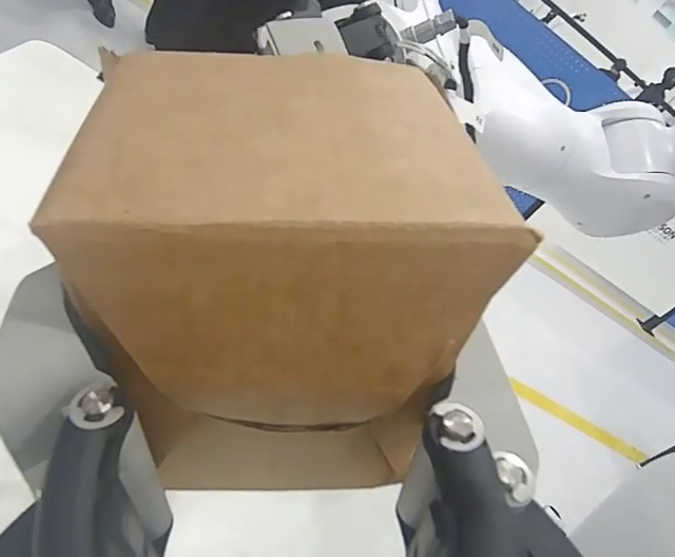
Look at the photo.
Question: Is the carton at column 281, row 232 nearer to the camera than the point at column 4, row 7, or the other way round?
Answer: the carton at column 281, row 232

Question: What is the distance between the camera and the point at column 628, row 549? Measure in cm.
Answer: 45.7 cm

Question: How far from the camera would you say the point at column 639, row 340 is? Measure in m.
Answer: 3.496 m

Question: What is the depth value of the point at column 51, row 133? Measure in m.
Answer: 0.509 m

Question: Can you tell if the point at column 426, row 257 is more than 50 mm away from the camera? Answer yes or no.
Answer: yes

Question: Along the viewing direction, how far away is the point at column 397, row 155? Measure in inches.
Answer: 3.3 in

